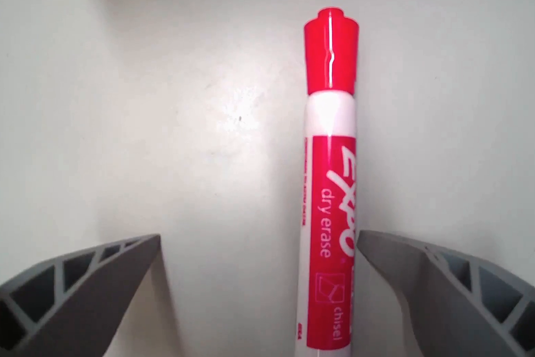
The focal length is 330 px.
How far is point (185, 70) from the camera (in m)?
0.121
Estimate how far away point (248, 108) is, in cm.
11.8
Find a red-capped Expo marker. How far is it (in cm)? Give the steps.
Location: (327, 242)
Edge pixels: (302, 200), (355, 202)
Size in pixels = sqrt((355 - 302)^2 + (202 - 200)^2) = 53 px
Physical size ≈ 1.6 cm
Distance from the camera = focal length * physical size / size in pixels = 330 * 1.6 / 53 = 10.0 cm
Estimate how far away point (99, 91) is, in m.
0.124
